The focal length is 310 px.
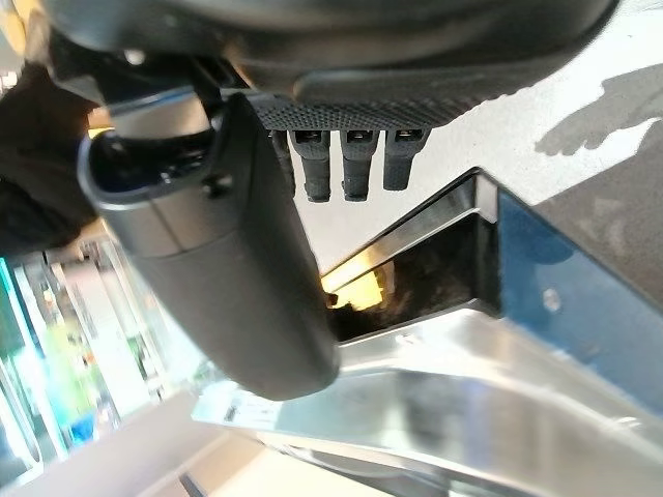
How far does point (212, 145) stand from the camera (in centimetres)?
5.8

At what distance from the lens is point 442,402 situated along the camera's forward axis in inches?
4.77

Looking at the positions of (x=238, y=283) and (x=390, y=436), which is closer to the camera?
(x=238, y=283)

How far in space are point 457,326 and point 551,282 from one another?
57mm

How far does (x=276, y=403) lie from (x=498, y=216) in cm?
13.7

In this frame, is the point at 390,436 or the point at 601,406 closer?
the point at 601,406

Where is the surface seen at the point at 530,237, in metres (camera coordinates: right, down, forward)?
(0.085, -0.009, 0.133)

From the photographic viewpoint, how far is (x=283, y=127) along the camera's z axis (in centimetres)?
9.8

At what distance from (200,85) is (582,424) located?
0.401ft

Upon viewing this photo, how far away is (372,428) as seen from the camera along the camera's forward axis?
0.437ft

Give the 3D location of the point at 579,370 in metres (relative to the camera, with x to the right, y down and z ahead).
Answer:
(0.072, 0.032, 0.091)

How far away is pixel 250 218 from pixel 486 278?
0.283 feet

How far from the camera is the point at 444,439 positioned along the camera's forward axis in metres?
0.119

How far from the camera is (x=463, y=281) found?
11.1 cm

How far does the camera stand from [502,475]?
2.83 inches

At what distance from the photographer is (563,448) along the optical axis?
0.080 metres

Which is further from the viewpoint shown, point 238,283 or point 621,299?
point 621,299

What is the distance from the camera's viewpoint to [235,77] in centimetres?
6.0

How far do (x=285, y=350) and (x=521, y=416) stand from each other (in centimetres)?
6.3

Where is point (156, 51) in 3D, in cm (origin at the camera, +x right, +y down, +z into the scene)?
(-2.9, -3.5, 5.2)

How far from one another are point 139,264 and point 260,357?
0.041 metres
